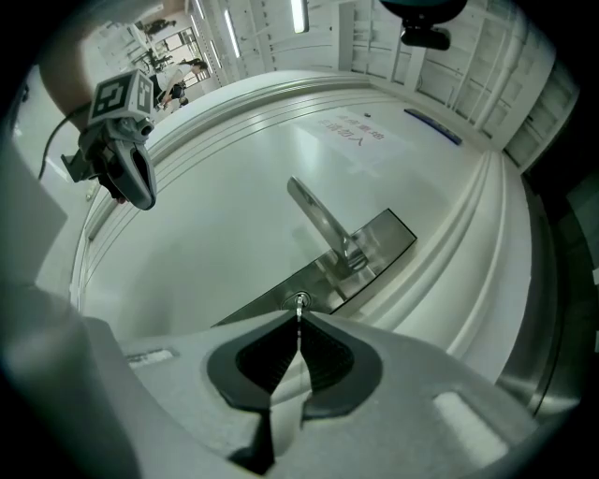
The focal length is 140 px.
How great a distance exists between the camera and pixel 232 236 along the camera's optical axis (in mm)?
222

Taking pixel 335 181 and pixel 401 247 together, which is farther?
pixel 335 181

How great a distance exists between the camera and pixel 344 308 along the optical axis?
0.155m

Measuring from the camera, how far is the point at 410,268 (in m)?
0.157

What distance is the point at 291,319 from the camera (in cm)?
8.8

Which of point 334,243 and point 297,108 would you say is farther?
point 297,108

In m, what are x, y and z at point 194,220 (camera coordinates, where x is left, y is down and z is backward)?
(0.217, -0.036, -0.249)

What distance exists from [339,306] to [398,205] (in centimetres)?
19.8

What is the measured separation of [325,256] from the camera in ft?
0.606

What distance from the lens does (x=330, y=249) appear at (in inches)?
7.67

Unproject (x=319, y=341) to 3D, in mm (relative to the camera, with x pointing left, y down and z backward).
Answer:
(-11, 62, -73)

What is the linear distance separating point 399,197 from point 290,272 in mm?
232

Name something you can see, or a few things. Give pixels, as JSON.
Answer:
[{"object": "round keyhole", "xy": [300, 300]}]

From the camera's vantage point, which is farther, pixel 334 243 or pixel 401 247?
pixel 401 247

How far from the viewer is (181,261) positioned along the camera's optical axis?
213mm

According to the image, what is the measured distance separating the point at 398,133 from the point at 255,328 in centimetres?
55.8

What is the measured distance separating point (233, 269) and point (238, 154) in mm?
305

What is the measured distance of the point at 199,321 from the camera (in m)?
0.167
